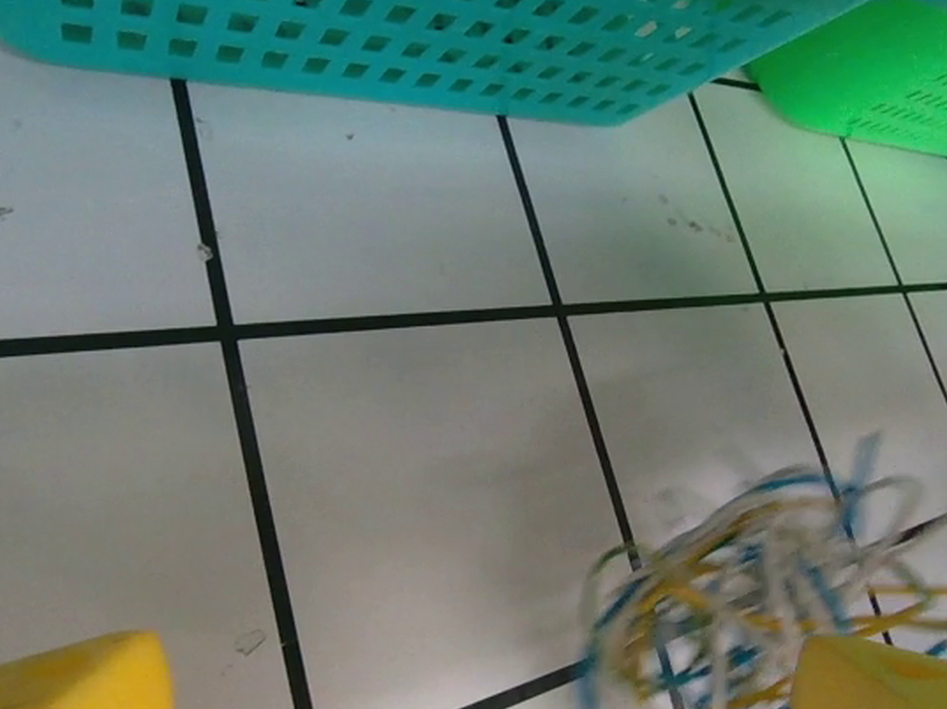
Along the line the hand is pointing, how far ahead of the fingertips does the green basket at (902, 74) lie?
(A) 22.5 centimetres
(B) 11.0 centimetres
A
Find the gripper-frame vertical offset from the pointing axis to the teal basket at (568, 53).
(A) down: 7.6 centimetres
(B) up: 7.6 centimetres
B
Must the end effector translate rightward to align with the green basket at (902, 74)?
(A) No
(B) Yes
B
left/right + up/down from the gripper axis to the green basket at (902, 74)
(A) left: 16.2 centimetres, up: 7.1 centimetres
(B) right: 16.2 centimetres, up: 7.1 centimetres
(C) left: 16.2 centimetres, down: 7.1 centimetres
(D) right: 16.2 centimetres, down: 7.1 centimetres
B
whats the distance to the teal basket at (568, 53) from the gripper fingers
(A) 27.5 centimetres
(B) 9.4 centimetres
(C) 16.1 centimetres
C
